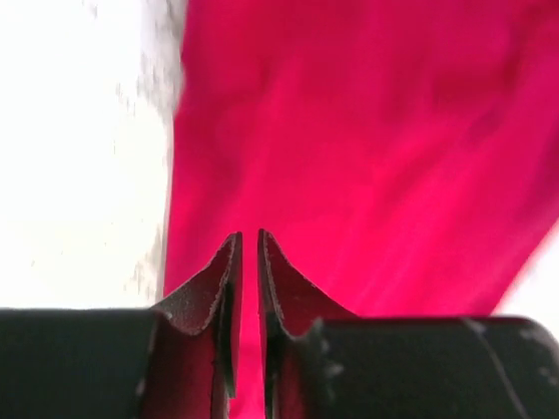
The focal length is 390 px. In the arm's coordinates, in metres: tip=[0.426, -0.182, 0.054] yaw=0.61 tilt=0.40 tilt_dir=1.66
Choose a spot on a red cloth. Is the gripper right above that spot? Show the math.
Red cloth: pixel (373, 114)
Where the gripper would land: (234, 195)
Gap right in the image ≈ 0.061 m
Gap up in the image ≈ 0.034 m
Image right, in the arm's axes = (cos(yaw), sin(yaw)) = (cos(0.61), sin(0.61)) = (0.820, 0.573)
Image up, in the arm's axes = (-sin(yaw), cos(yaw)) = (-0.573, 0.820)
Move = gap right × image right + gap up × image up = 0.061 × (0.820, 0.573) + 0.034 × (-0.573, 0.820) = (0.031, 0.063) m
New position = tip + move = (0.426, -0.182) + (0.031, 0.063) = (0.457, -0.119) m
Length of the move = √(0.031² + 0.063²) = 0.070 m
Lined up (within 0.02 m)? 0.070 ≥ 0.02, so no
